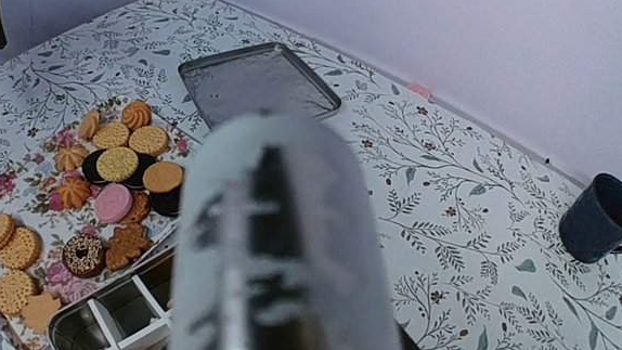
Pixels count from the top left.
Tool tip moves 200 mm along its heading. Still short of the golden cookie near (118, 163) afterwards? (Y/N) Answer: Y
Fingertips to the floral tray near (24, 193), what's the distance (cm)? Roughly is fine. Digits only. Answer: 39
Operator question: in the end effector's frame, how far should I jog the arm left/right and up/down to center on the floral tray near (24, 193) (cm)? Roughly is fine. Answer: 30 to the left; 13 down
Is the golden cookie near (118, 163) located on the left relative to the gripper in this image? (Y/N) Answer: Y
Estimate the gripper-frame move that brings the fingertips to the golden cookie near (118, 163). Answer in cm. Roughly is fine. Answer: 18 to the left; 11 down; 26 forward
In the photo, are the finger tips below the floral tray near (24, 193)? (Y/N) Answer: Y
